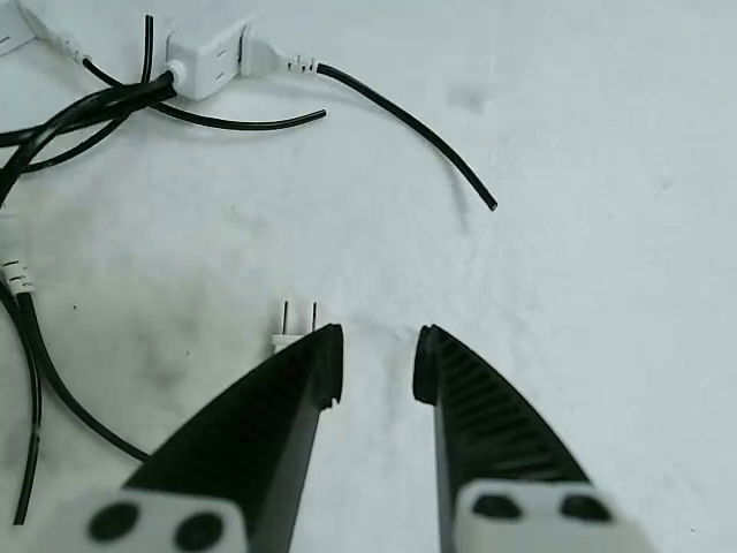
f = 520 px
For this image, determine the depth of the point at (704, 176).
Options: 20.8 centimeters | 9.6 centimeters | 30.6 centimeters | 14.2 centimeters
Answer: 30.6 centimeters
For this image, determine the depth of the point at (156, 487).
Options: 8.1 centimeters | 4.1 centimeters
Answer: 8.1 centimeters
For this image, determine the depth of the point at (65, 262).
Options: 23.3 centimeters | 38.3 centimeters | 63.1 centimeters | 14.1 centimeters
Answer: 23.3 centimeters
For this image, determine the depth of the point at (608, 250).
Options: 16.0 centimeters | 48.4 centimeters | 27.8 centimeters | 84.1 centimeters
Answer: 27.8 centimeters
